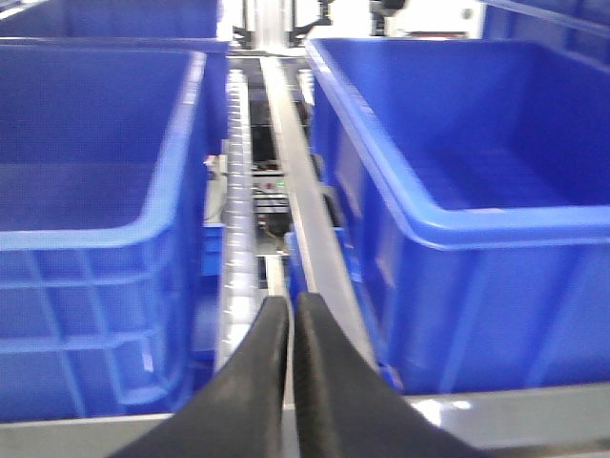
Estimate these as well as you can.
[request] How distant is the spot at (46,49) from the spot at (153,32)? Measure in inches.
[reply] 19.5
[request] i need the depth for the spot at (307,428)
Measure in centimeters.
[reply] 9.1
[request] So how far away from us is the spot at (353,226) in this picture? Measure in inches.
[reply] 19.5
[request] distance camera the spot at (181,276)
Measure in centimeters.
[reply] 33.6
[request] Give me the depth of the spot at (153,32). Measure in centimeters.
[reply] 103.0
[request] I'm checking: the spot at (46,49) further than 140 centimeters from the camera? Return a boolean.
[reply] false
